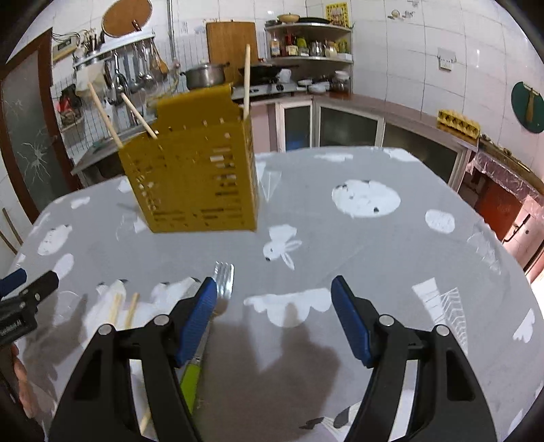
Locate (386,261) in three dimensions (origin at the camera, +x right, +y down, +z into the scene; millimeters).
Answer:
(125, 42, 205)

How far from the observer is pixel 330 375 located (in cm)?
12.6

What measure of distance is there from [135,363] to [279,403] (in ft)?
0.428

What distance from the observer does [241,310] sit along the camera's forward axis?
177 millimetres

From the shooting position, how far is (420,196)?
0.294 meters

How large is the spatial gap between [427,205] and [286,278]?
0.264m

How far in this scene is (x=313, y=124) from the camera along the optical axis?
1.401 m

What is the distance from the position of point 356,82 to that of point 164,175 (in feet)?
6.321

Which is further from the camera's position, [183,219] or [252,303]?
[183,219]

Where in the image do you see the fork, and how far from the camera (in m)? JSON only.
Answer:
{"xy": [222, 275], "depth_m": 0.206}

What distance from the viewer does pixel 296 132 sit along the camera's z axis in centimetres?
138.3

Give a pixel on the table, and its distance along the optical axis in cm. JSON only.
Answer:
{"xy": [390, 245], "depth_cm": 22.2}

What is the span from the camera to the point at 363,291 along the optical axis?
0.181 metres

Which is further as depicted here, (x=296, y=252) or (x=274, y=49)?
(x=274, y=49)

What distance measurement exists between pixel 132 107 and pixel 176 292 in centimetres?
25.5

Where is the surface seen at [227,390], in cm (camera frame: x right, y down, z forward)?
(-3.5, 12.8, 12.0)

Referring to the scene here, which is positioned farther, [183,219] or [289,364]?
[183,219]

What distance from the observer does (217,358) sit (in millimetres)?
142

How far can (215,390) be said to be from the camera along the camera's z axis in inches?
4.70
